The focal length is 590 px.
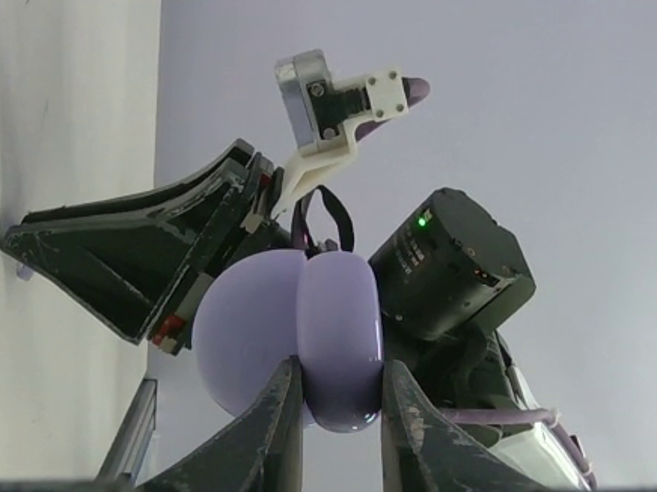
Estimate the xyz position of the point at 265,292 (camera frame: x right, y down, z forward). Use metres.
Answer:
(-0.017, 0.013, 0.158)

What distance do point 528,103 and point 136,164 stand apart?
0.52m

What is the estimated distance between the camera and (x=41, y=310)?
346 millimetres

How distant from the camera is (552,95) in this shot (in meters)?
0.81

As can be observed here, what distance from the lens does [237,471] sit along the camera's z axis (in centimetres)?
7.8

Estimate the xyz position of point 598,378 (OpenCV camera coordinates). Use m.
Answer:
(0.436, 0.213, 0.915)

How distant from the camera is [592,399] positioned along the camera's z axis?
0.92 m

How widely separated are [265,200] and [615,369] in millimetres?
841

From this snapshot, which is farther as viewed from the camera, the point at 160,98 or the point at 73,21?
the point at 160,98

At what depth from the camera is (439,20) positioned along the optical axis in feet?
2.52

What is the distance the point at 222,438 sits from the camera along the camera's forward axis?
0.09 metres

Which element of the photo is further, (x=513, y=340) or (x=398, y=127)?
(x=513, y=340)

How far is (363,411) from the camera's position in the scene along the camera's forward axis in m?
0.14

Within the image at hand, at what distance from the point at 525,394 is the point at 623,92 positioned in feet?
2.04

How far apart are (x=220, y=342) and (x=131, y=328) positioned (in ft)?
0.49

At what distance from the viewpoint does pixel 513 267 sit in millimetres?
272

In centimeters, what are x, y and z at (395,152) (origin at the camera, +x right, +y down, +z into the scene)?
(9.0, -12.4, 79.8)

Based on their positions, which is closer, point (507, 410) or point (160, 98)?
point (507, 410)

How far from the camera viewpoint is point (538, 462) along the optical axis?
1.243 ft

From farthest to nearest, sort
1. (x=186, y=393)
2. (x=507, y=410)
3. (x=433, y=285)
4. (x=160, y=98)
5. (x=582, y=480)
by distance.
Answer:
(x=186, y=393)
(x=160, y=98)
(x=582, y=480)
(x=507, y=410)
(x=433, y=285)

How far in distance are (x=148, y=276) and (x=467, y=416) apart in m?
0.18

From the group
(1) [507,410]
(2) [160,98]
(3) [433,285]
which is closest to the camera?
(3) [433,285]

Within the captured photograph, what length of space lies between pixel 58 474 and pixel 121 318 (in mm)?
188
